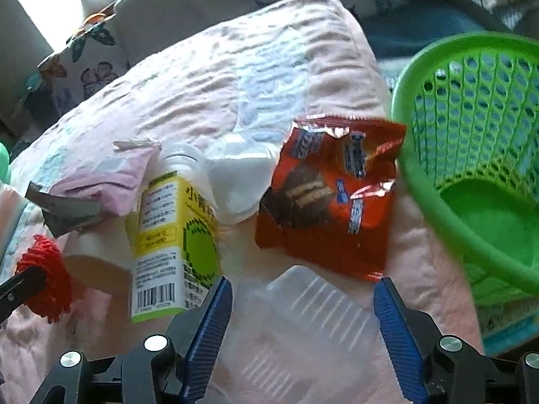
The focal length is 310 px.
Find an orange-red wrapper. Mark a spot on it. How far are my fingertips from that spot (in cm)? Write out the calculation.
Where the fingertips would meet: pixel (305, 289), depth ≈ 12.9 cm
Orange-red wrapper: pixel (329, 197), depth ≈ 19.0 cm
Ahead = object depth - fingertip depth = 19.0 - 12.9 = 6.1 cm
Right of the fingertips ≈ 1.5 cm
Down from the fingertips ≈ -4.1 cm
Straight-line distance = sqrt(ahead^2 + right^2 + down^2) = sqrt(6.1^2 + 1.5^2 + (-4.1)^2) = 7.5 cm
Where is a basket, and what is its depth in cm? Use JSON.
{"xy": [527, 166], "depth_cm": 34.0}
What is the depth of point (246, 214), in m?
0.206
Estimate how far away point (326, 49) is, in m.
0.323
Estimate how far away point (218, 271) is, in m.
0.207
